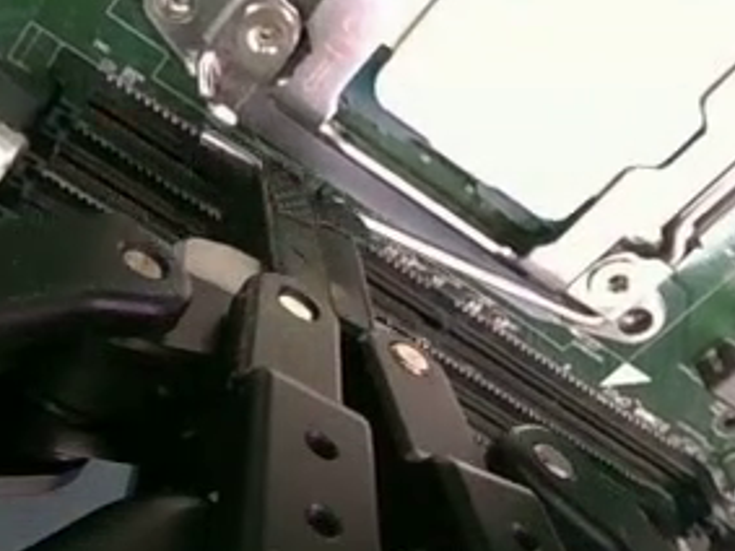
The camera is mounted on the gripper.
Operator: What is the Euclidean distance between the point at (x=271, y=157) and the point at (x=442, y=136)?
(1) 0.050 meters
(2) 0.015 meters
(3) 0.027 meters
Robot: (3)
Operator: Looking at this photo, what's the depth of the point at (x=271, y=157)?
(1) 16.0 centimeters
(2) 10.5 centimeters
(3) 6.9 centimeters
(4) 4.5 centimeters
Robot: (1)
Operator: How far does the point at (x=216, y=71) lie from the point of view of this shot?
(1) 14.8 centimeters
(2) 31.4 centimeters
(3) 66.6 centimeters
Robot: (1)
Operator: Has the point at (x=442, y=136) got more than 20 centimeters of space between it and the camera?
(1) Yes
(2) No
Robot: (2)
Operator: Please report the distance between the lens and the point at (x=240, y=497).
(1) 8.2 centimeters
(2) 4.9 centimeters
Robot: (1)
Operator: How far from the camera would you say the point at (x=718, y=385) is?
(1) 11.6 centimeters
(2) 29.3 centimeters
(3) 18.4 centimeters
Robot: (3)
